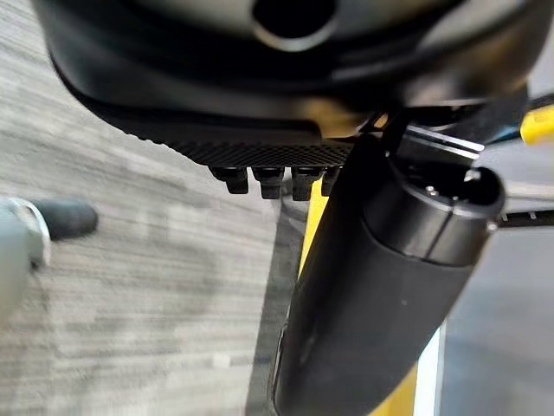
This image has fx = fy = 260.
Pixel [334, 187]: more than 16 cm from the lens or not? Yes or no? No
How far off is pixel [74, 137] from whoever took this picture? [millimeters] 463 mm
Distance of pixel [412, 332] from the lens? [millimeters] 75 mm
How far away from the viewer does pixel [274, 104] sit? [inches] 2.2 in
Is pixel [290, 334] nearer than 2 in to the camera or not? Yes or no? No
